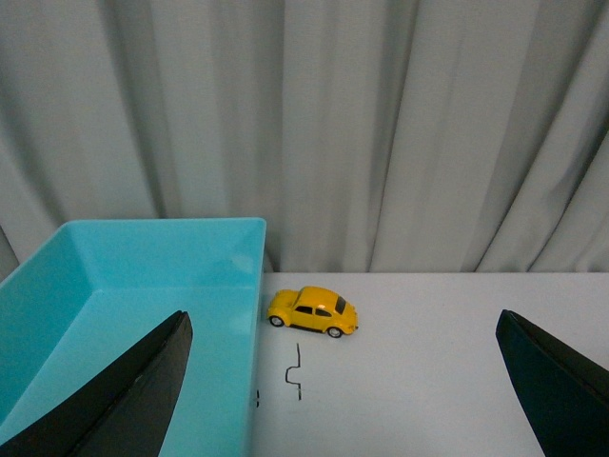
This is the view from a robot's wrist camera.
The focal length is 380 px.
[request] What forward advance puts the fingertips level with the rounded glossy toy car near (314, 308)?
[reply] Along where the gripper points, the separation between its tips and the rounded glossy toy car near (314, 308) is 24.8 cm.
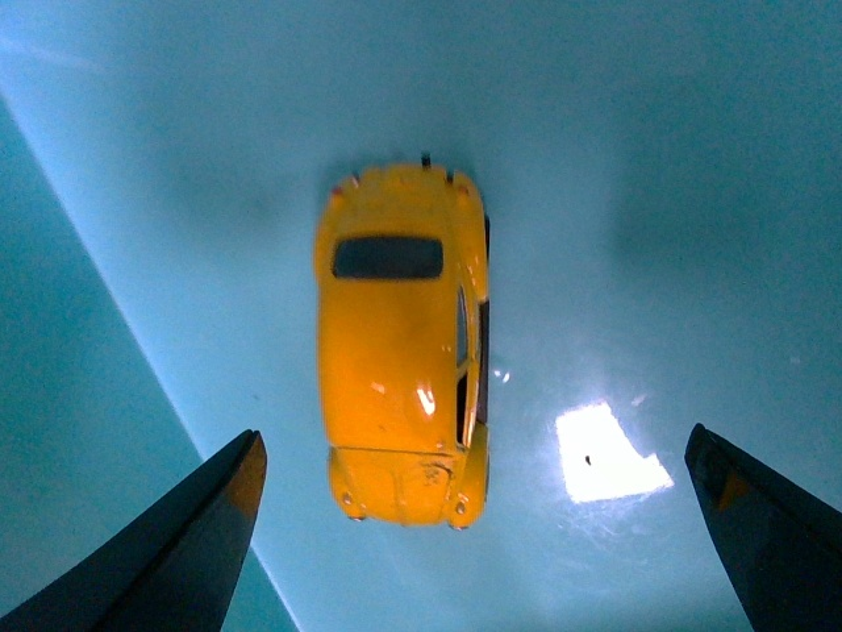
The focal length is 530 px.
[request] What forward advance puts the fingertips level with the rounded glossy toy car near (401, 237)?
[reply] Along where the gripper points, the separation between its tips and the rounded glossy toy car near (401, 237) is 3.8 cm.
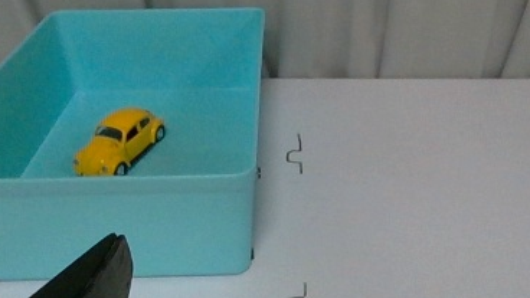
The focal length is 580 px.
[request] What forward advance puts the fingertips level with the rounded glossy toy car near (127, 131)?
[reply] Along where the gripper points, the separation between its tips and the rounded glossy toy car near (127, 131) is 36.1 cm.
